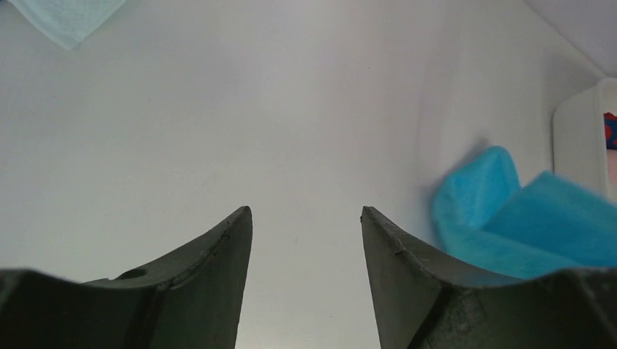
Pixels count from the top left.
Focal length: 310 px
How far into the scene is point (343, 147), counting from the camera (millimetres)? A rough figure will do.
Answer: Point (343, 147) is at a depth of 353 millimeters.
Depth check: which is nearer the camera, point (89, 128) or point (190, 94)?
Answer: Of point (89, 128) and point (190, 94), the shallower in depth is point (89, 128).
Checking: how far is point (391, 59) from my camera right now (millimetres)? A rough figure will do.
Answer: From where the picture was taken, point (391, 59) is about 406 millimeters away.
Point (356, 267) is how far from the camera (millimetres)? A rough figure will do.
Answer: The camera is separated from point (356, 267) by 344 millimeters.
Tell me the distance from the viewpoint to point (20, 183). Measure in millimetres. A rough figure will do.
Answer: From the viewpoint of this photo, point (20, 183) is 217 millimeters away.
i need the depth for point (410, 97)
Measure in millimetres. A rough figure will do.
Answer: From the viewpoint of this photo, point (410, 97) is 415 millimeters away.
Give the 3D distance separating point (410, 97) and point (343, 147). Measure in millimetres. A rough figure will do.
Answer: Measured point to point, point (410, 97) and point (343, 147) are 136 millimeters apart.
